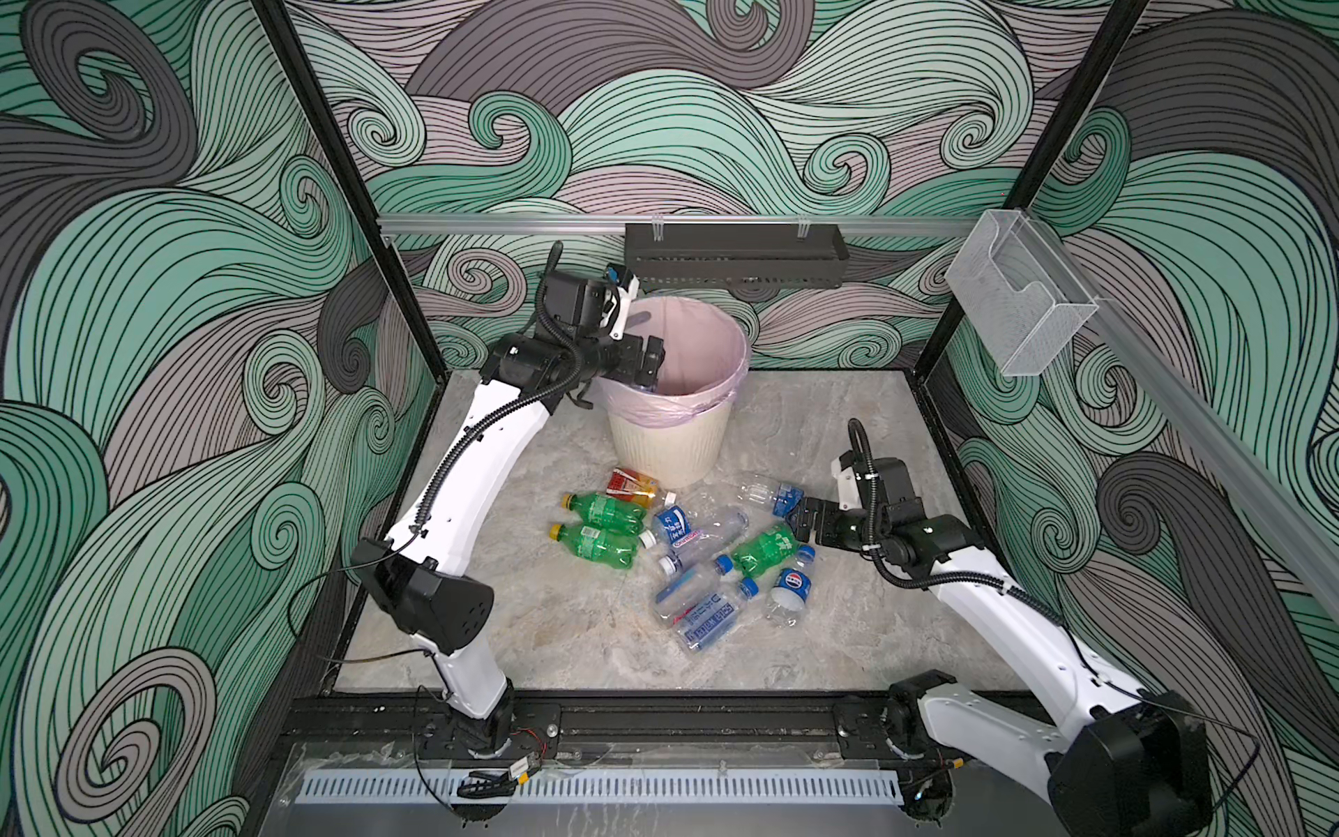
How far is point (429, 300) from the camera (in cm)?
113.1
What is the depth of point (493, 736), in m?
0.66
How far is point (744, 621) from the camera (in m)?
0.85
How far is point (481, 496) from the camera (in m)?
0.47
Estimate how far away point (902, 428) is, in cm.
112.9
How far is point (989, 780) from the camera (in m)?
0.71
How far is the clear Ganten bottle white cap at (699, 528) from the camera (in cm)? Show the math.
Opposite edges: (651, 528), (747, 528)
Actual span ≈ 17.9 cm
Apparent span = 747 − 651 = 96 px
Focal length ≈ 510 px
Depth = focal length × actual span / apparent span = 510 × 17.9 / 96 = 95.1 cm
